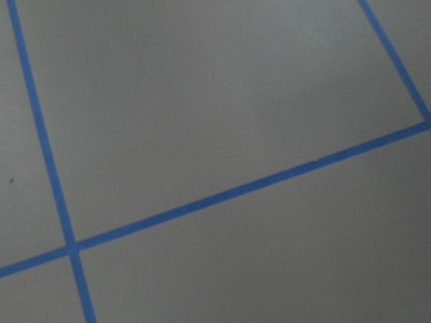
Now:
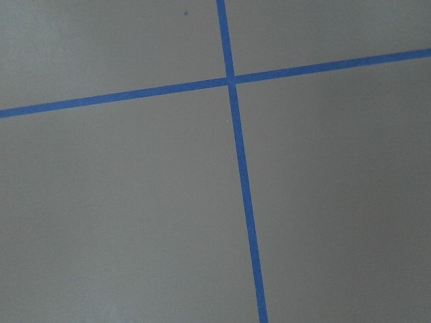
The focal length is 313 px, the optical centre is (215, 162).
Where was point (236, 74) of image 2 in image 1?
[76, 240]
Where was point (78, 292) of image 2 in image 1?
out of view
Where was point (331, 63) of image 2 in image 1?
[184, 204]
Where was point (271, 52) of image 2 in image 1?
[114, 205]
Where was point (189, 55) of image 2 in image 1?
[20, 228]
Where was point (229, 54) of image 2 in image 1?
[66, 217]
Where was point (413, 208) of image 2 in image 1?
out of view
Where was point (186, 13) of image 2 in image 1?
[12, 181]
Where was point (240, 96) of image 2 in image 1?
[85, 265]
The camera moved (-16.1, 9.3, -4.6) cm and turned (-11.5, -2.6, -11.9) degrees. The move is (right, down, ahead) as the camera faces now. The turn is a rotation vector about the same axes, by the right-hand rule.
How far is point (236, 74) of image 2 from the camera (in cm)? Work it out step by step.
Same point in image 1: (76, 240)
Lens distortion: small
Corrected for the turn = (76, 240) rotated by (11.5, 2.6, 11.9) degrees = (89, 148)
Shift in x = 89 − 236 = -147 px
Pixels from centre = 89 − 215 = -126 px
Depth = (focal length × move right − pixels from centre × move ahead) / shift = (313 × (-16.1) − (-126) × (-4.6)) / (-147) = (-5039.3 − 579.6) / (-147) = -5618.9 / (-147) = 38.2 cm
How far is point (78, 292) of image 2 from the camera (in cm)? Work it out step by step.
Same point in image 1: out of view, so can't triangulate
Depth ≈ 38.9 cm
